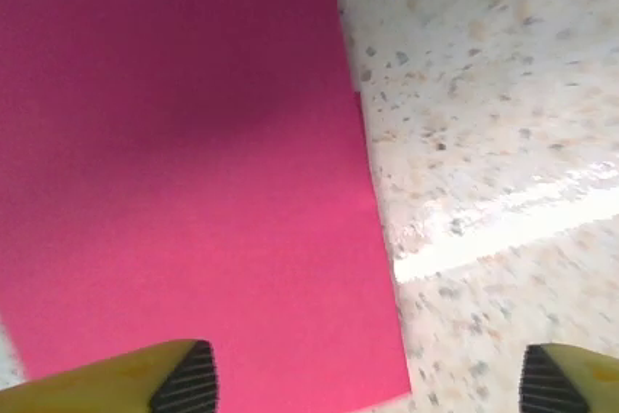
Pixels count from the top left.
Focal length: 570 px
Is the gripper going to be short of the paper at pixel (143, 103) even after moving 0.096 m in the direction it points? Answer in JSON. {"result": false}
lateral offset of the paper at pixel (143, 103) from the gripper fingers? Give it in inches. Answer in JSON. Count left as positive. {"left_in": 2.4}
